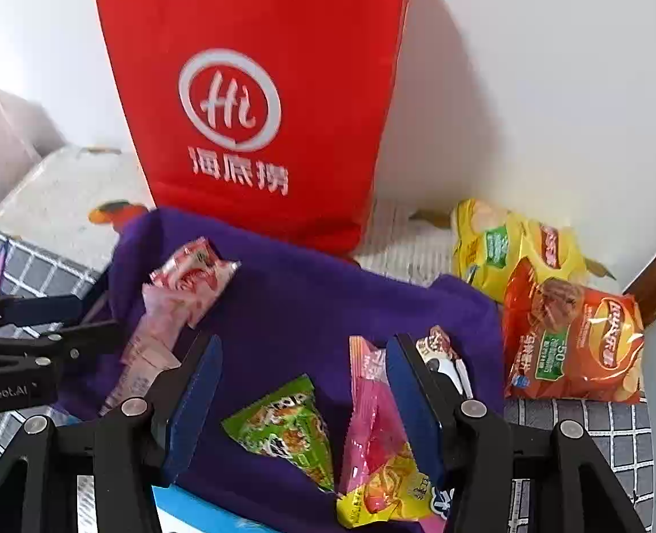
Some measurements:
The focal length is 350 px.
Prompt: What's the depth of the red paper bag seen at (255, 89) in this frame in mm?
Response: about 213 mm

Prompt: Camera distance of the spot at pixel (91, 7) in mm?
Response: about 258 mm

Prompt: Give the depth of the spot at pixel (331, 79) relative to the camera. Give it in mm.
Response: about 198 mm

